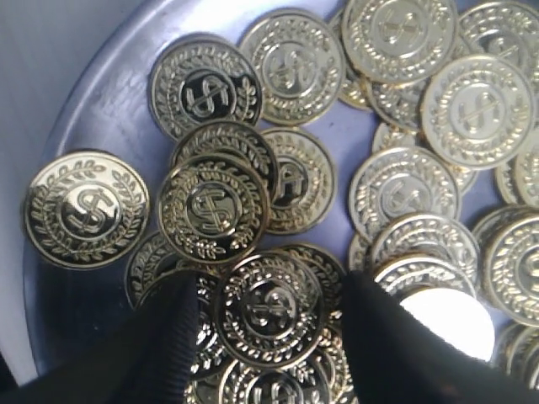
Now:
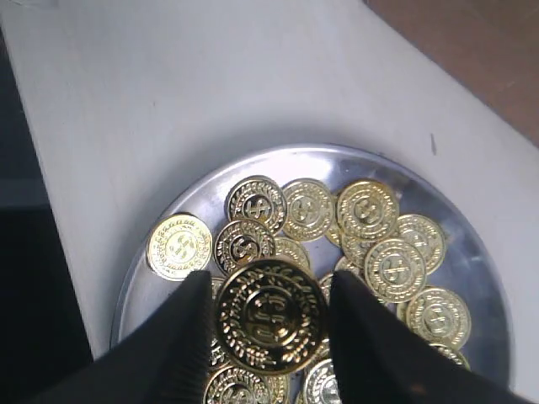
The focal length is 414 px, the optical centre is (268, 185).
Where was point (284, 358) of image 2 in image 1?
moved
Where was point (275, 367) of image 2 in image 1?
moved
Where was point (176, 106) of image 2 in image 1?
out of view
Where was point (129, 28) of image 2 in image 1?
out of view
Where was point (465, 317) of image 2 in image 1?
out of view
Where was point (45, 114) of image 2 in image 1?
out of view
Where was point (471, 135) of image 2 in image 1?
out of view
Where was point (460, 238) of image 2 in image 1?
out of view
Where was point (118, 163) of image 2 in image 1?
out of view
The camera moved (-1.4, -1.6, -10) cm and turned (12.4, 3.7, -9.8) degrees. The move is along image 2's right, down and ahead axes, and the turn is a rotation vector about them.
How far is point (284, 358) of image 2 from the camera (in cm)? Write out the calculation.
Same point in image 1: it moved, so can't triangulate
Depth ≈ 11.8 cm
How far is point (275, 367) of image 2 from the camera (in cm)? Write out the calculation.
Same point in image 1: it moved, so can't triangulate
Depth ≈ 11.7 cm
